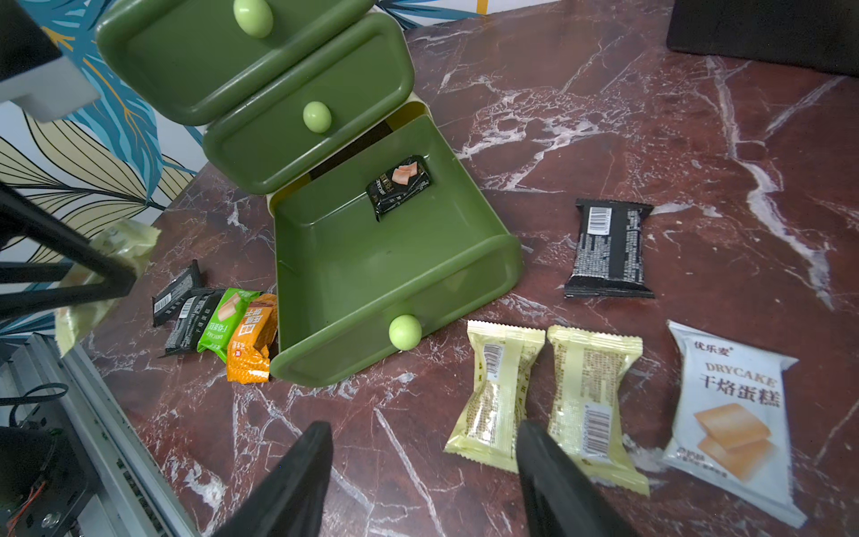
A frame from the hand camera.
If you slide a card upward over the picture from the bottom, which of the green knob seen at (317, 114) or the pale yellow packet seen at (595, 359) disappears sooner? the pale yellow packet
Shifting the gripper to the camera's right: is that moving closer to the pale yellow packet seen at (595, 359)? yes
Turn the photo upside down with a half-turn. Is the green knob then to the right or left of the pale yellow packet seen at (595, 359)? right
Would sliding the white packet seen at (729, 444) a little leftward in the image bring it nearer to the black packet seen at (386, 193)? yes
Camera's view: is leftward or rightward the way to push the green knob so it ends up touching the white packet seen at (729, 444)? rightward
